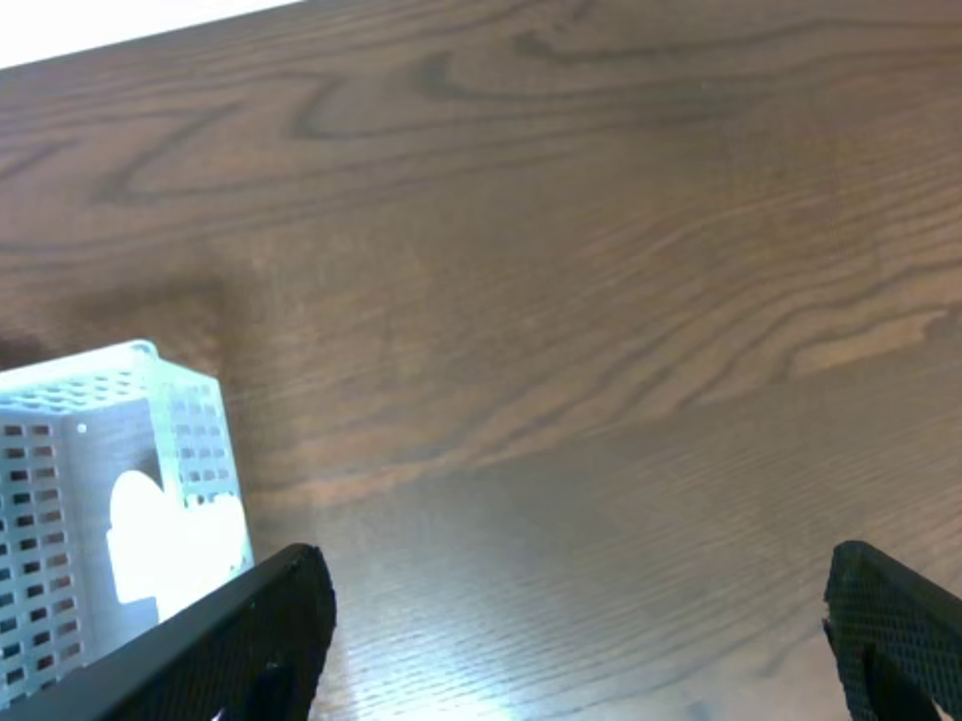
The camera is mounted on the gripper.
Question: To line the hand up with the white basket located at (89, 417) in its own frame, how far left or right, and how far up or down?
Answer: Left: 310 mm, then down: 136 mm

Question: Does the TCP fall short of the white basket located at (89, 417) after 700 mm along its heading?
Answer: No

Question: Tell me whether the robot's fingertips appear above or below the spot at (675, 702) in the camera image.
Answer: Above

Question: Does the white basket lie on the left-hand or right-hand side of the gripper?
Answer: Left!

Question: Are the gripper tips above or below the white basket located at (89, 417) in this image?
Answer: Below

